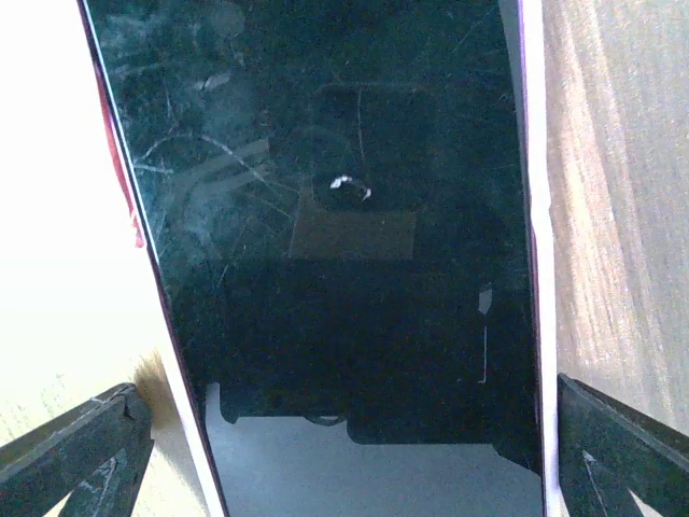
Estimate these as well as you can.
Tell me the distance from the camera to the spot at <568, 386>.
86 mm
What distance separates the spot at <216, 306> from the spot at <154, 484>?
52 mm
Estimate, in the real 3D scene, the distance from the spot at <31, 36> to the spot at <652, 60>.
117 mm
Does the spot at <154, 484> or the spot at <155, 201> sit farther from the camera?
The spot at <154, 484>
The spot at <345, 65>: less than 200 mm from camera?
Yes
